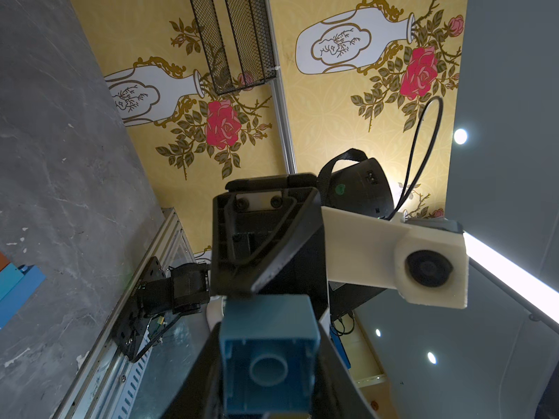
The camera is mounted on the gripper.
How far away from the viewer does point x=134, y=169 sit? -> That's 54.8 cm.
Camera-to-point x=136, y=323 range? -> Depth: 42.2 cm.
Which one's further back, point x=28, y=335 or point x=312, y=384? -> Looks like point x=28, y=335.
